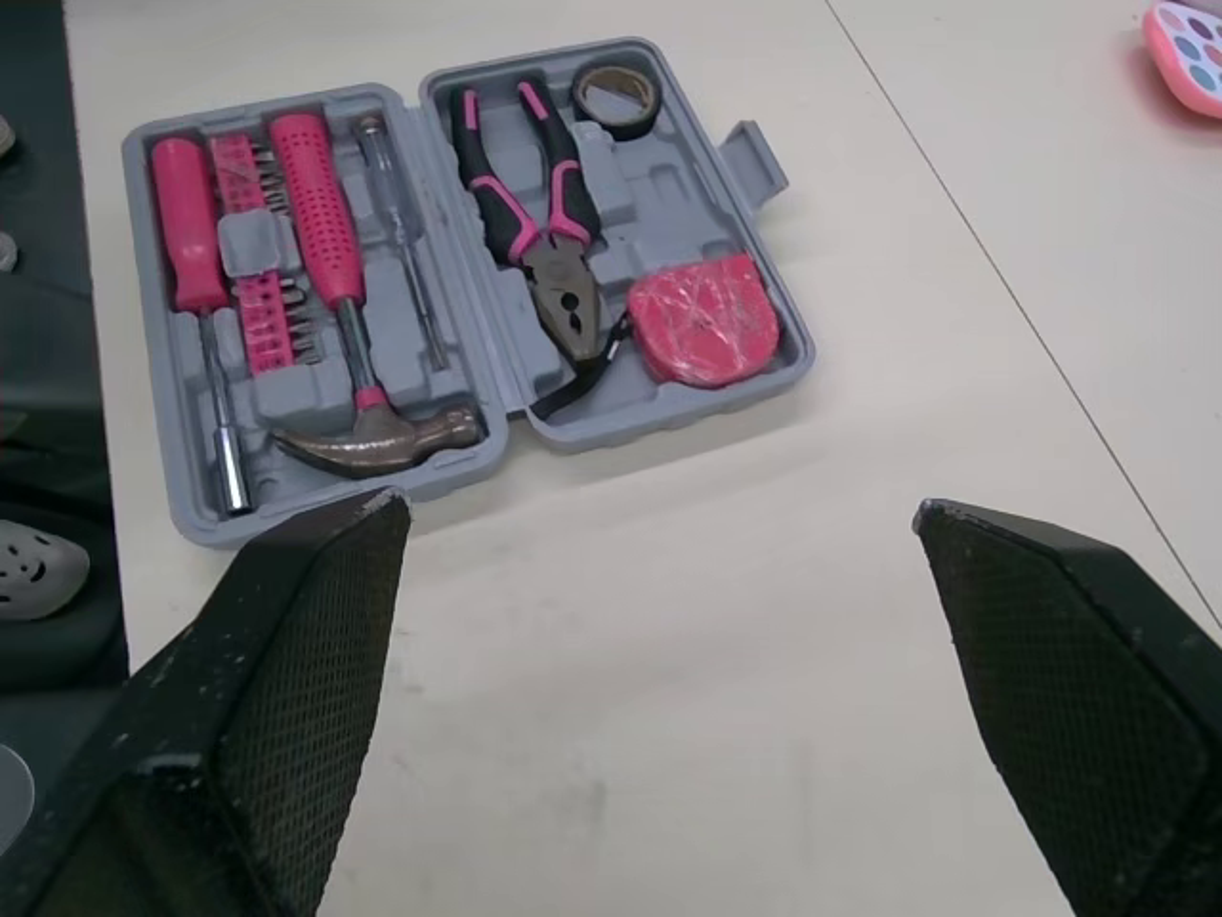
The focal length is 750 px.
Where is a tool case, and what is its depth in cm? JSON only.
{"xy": [676, 199], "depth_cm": 33.9}
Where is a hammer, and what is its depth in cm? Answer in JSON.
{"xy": [384, 444], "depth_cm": 27.9}
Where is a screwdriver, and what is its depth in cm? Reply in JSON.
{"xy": [180, 167], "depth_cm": 32.1}
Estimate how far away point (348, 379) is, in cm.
29.0
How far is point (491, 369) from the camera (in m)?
0.29
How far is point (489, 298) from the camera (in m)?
0.30
